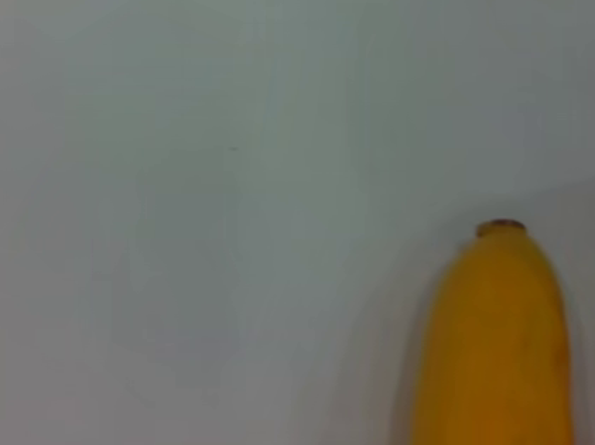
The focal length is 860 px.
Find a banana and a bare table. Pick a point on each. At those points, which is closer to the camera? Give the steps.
Banana: at (498, 353), depth: about 24.9 cm
Bare table: at (77, 211), depth: about 31.2 cm
Depths: 24.9 < 31.2
Closer to the camera: banana
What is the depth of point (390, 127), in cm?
34.2
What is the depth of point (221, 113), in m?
0.344
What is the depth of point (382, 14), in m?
0.385
